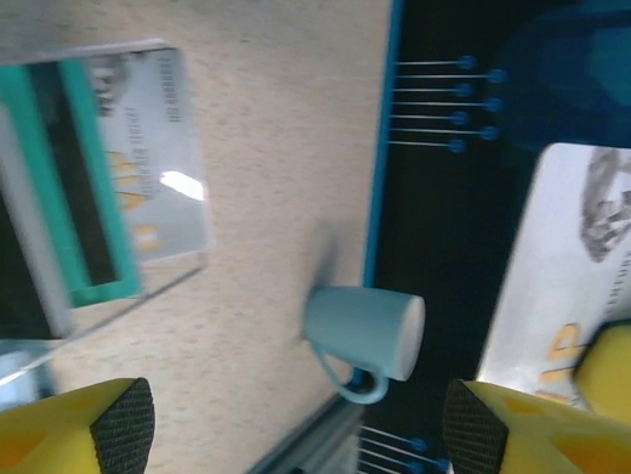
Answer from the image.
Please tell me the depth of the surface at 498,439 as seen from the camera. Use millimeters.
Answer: 73 millimeters.
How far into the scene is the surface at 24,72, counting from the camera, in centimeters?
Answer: 15.1 centimeters.
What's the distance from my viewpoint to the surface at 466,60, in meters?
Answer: 0.634 meters.
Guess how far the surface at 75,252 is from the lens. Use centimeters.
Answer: 17.7 centimeters.
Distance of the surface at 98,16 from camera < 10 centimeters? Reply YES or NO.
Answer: NO.
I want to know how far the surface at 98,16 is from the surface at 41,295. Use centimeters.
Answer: 14.5 centimeters.
